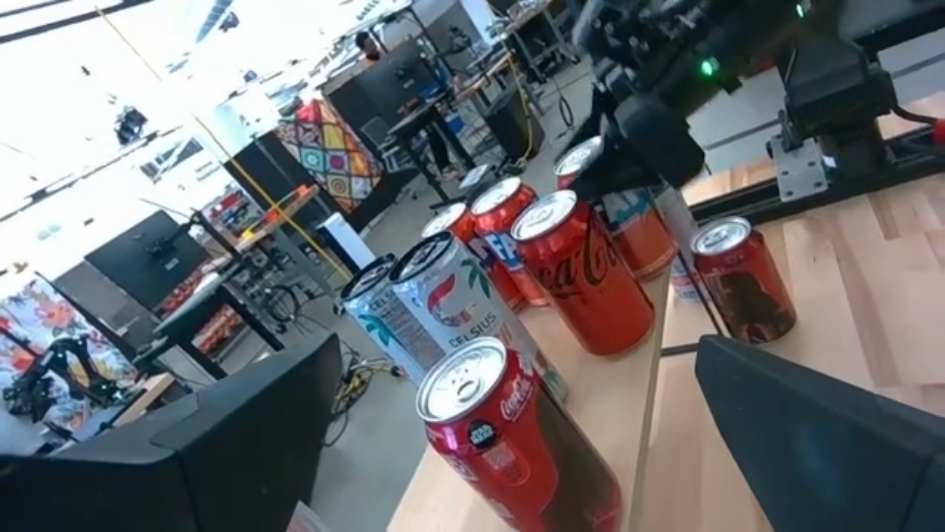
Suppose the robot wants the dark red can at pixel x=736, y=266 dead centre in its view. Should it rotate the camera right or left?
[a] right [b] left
[a] right
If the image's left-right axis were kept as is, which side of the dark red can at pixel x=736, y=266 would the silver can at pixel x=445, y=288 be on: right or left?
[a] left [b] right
[a] left
